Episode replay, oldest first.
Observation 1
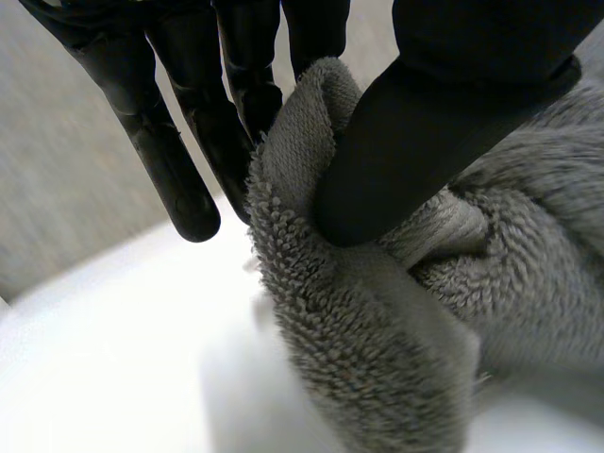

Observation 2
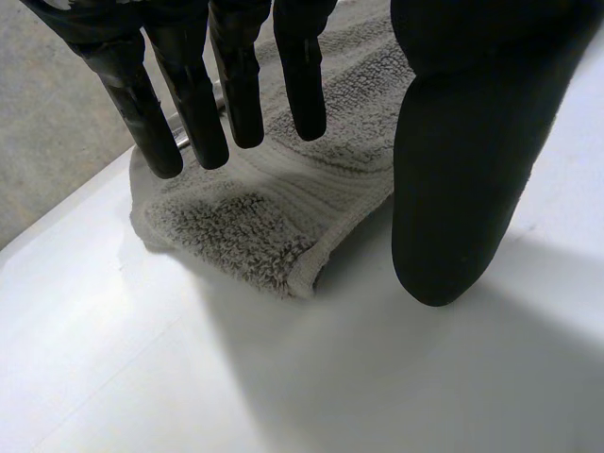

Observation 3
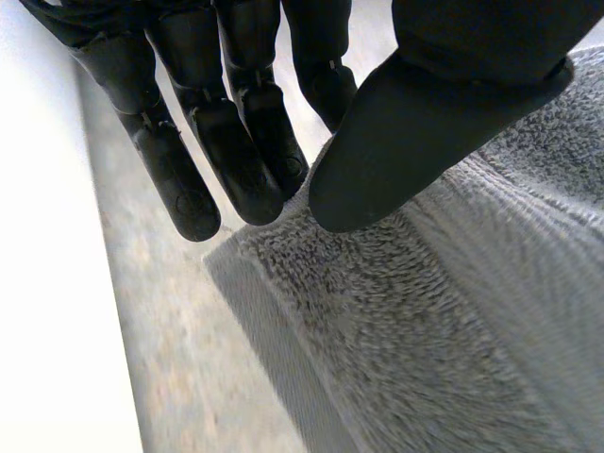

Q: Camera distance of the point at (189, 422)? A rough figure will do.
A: Roughly 547mm
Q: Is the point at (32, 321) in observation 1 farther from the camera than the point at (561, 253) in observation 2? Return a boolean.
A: True
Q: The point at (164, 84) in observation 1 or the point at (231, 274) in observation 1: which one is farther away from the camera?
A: The point at (164, 84) in observation 1
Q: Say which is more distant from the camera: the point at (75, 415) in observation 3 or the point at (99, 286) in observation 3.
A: The point at (99, 286) in observation 3
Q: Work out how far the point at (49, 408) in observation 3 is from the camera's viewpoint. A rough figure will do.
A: Roughly 420mm
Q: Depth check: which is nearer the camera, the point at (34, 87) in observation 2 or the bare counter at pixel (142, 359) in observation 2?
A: The bare counter at pixel (142, 359) in observation 2
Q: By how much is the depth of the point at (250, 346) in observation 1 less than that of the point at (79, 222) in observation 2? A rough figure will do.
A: 108mm
